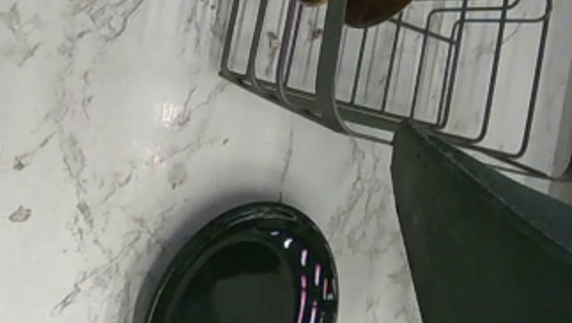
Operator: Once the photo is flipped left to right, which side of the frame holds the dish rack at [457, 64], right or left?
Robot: Left.
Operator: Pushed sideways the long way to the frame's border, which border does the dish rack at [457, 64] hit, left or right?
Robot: Left.
